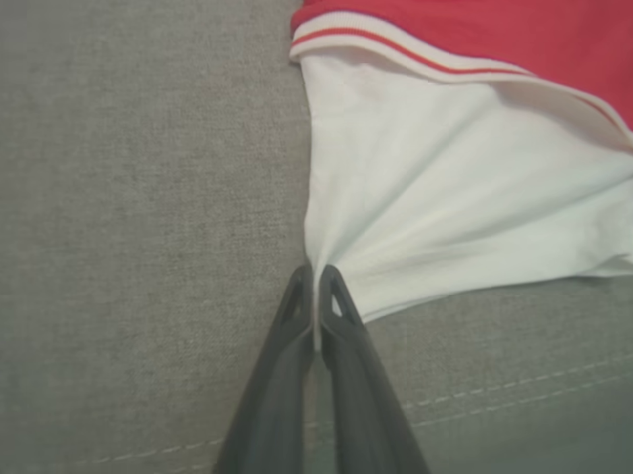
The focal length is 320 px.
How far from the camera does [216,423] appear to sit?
9.1 centimetres

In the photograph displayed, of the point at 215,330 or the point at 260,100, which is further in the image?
the point at 260,100

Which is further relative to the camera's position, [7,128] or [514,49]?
[514,49]

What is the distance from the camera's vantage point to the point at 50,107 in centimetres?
11.5

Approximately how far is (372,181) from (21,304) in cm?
11.3

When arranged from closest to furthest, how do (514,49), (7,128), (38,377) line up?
(38,377) → (7,128) → (514,49)

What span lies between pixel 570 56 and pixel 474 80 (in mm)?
53

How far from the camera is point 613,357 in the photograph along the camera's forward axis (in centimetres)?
11.0

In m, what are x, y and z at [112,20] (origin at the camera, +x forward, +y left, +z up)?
(0.137, 0.086, 0.091)

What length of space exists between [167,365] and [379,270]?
2.74 inches

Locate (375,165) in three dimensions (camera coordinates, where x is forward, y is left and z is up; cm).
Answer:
(11.4, -2.0, 2.5)

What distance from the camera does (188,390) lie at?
9.1 cm

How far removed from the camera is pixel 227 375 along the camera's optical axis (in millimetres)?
93

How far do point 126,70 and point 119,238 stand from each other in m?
0.070

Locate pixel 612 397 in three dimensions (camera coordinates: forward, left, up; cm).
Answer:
(11.0, -10.9, -5.9)

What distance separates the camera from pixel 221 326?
0.095 metres

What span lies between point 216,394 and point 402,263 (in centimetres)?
7.0

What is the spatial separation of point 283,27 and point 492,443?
0.180m

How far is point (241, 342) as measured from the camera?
0.312 feet

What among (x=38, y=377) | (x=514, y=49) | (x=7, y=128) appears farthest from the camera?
(x=514, y=49)

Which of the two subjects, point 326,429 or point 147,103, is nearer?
point 326,429

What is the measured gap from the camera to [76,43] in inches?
5.09

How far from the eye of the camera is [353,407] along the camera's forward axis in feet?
0.198
